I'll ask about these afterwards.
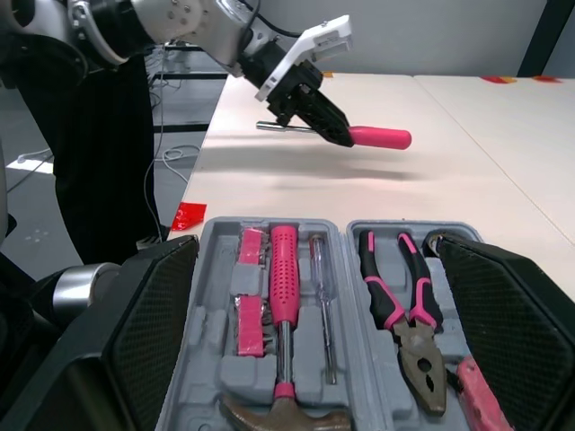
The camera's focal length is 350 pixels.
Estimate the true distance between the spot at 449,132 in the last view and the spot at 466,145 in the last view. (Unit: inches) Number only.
1.7
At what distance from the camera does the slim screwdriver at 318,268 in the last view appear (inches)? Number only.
11.2
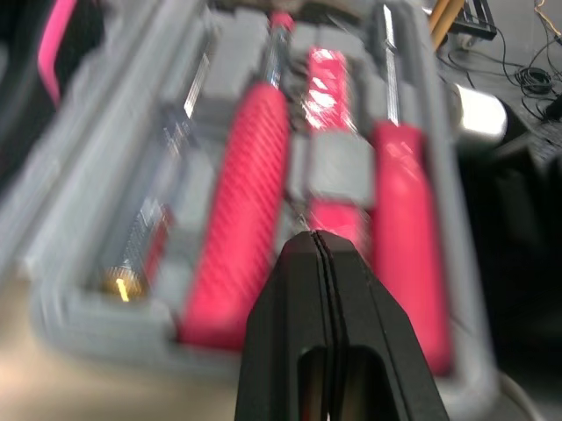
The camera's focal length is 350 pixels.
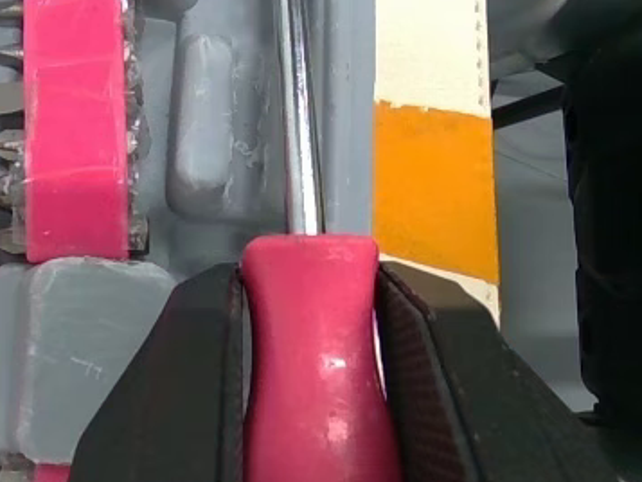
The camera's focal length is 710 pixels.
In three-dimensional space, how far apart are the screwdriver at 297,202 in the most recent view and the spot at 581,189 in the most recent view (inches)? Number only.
6.9
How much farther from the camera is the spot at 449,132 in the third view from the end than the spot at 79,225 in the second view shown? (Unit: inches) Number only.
16.6
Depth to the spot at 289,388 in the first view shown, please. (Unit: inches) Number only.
8.1
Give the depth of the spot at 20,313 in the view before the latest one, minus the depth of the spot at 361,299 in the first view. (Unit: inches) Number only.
-6.7
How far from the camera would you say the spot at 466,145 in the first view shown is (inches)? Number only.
19.3
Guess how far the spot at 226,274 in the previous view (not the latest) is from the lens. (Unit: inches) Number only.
3.9
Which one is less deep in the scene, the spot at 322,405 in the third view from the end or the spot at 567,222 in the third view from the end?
spot at 322,405 in the third view from the end
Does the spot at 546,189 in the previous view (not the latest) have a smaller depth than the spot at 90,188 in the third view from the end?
yes
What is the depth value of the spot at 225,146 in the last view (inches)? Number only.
4.6
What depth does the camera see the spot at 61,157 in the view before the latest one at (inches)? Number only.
4.4
